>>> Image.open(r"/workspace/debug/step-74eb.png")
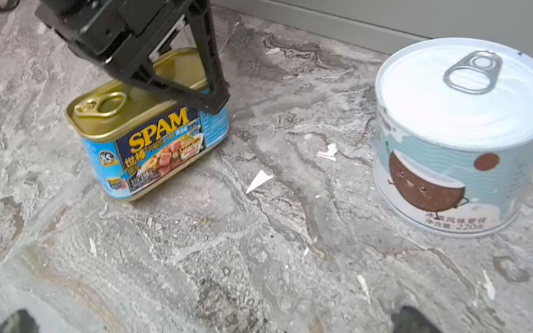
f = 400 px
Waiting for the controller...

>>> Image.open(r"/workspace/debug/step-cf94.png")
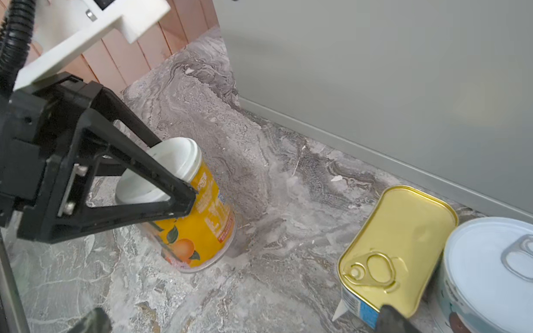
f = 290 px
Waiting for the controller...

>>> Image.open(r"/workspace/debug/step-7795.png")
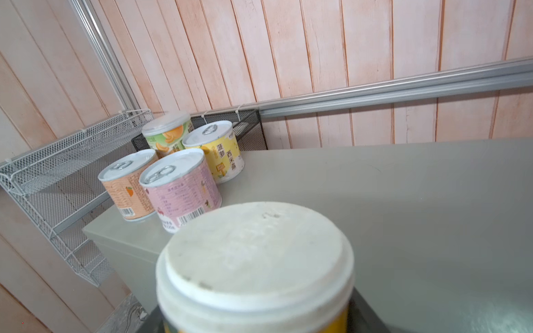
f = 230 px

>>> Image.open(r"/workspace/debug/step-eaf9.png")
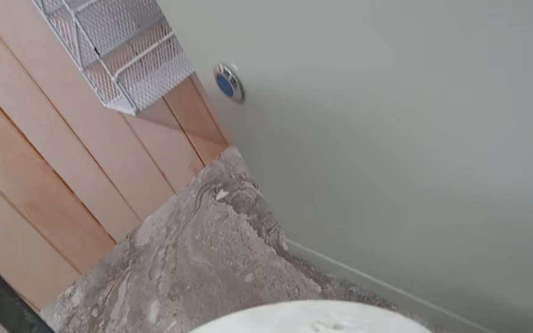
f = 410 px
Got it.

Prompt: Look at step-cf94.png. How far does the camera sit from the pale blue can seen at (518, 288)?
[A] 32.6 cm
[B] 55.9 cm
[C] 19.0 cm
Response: C

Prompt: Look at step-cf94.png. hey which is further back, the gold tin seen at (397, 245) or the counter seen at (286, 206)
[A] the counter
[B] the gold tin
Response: A

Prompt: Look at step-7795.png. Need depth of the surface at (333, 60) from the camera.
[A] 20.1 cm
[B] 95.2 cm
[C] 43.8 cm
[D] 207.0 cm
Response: C

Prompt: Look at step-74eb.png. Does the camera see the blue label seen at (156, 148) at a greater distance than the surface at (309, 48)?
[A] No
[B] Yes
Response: A

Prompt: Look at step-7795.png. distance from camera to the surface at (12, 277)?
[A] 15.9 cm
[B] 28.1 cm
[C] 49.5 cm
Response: C

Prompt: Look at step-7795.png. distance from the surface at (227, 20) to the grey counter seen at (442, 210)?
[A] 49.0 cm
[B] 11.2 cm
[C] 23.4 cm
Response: A

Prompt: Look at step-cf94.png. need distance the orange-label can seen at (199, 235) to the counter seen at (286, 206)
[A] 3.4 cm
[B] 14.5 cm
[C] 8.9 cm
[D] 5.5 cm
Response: B

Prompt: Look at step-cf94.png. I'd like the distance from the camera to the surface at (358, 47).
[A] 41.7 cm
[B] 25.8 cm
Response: B

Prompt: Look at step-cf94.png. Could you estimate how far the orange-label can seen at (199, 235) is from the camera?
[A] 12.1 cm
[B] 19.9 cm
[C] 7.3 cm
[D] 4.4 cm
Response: B

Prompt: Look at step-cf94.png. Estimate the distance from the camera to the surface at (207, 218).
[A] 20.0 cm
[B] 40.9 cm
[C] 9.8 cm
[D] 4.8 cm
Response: A

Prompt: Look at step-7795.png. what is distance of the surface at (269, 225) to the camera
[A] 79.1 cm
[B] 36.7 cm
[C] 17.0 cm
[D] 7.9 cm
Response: D

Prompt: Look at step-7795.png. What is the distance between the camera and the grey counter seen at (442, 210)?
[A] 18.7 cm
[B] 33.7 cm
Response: A

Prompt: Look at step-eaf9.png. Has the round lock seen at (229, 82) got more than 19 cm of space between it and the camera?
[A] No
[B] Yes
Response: B

